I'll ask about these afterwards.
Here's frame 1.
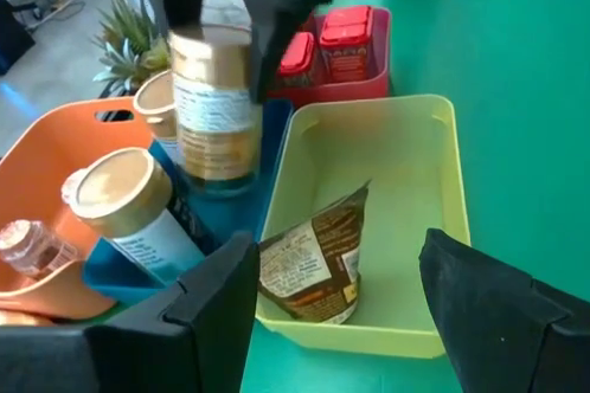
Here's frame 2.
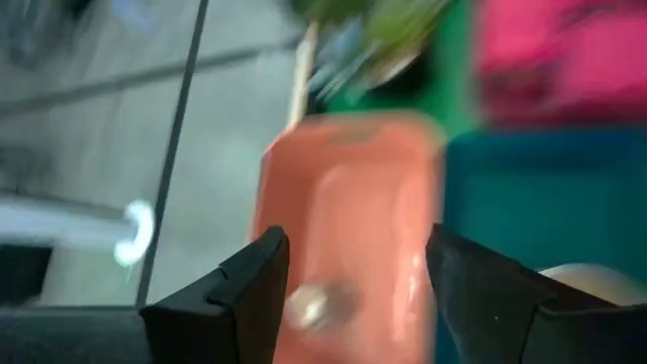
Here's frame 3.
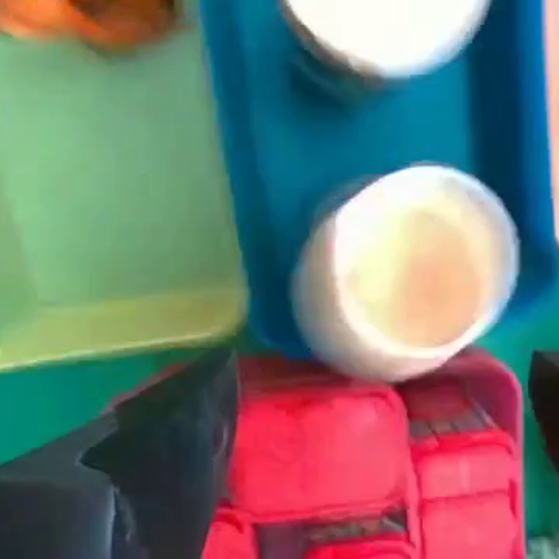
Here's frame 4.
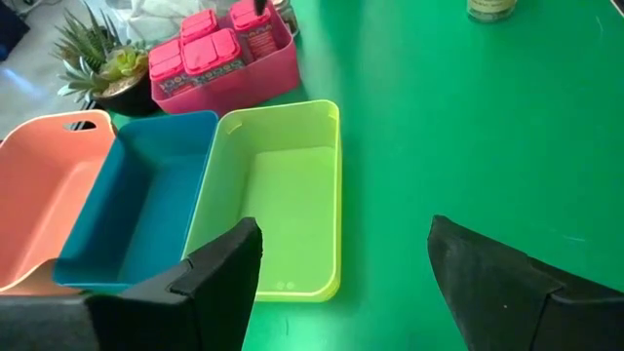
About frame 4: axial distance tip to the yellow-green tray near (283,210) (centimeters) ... 22.1
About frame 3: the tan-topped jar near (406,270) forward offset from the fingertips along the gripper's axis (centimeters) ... 4.3
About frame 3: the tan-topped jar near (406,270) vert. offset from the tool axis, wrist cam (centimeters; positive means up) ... 0.7
